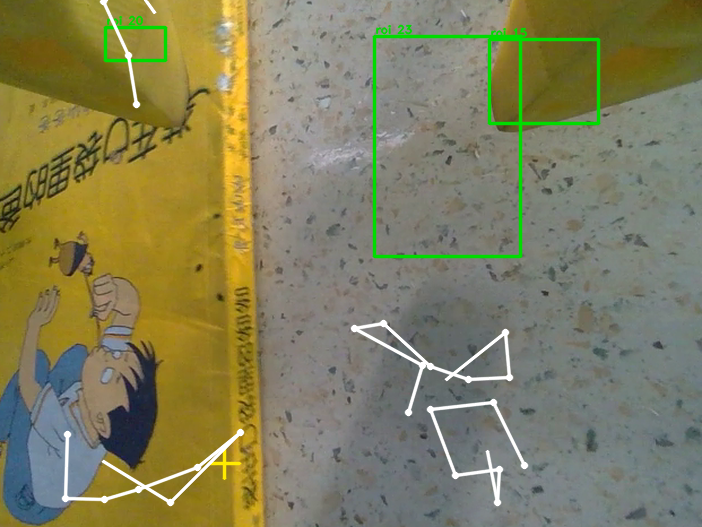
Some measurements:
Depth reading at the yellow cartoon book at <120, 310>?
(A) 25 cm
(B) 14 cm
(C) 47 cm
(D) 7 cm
(B)
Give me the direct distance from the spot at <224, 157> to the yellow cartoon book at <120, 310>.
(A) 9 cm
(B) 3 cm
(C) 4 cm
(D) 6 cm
(D)
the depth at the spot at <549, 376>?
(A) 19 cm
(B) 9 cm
(B)
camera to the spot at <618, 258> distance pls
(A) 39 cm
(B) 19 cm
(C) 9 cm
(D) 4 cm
(C)
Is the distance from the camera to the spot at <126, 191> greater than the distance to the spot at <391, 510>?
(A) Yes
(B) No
(A)
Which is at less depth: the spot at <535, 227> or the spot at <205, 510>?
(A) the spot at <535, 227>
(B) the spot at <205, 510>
(A)
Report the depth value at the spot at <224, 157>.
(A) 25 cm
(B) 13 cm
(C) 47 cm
(B)
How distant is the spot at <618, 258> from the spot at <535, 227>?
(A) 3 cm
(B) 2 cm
(B)
